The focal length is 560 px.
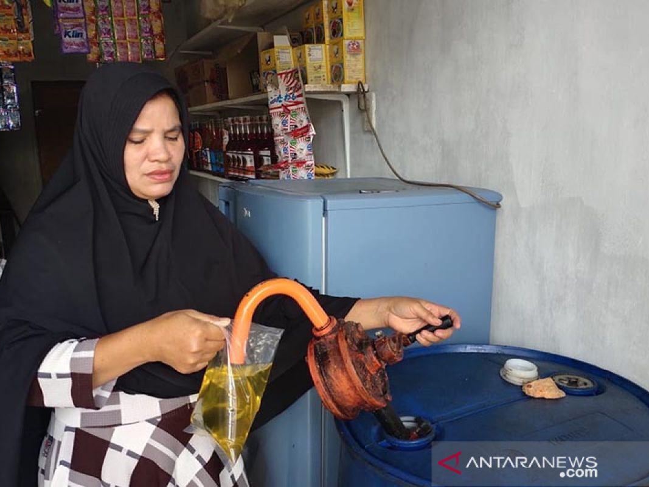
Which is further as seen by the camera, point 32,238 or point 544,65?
point 544,65

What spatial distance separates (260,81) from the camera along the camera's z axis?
279cm

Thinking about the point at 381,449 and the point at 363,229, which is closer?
the point at 381,449

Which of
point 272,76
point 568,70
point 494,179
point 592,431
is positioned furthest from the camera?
point 272,76

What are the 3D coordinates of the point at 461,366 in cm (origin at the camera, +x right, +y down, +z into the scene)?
(31, 27, 125)

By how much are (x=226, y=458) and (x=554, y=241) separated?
3.19 feet

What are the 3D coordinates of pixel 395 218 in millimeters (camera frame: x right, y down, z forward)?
(185, -66, 1462)

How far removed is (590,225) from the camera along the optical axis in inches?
52.7

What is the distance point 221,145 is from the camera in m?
3.43

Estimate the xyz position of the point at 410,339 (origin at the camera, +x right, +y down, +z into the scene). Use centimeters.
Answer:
(15, 17, 96)

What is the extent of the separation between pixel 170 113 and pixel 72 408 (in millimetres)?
648

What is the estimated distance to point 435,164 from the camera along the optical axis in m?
1.86

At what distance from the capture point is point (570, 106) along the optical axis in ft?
4.45

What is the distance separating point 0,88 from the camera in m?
3.96

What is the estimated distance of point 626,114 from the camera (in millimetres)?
1222

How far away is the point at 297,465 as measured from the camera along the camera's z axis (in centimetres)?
153

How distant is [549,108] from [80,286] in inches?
46.6

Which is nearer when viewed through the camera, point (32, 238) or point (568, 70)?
point (32, 238)

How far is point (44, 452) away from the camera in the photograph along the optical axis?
122cm

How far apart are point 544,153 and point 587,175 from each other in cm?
15

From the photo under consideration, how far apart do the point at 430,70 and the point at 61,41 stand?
251 centimetres

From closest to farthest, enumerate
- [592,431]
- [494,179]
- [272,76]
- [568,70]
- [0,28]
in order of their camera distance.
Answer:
[592,431], [568,70], [494,179], [272,76], [0,28]

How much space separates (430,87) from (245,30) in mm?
1740
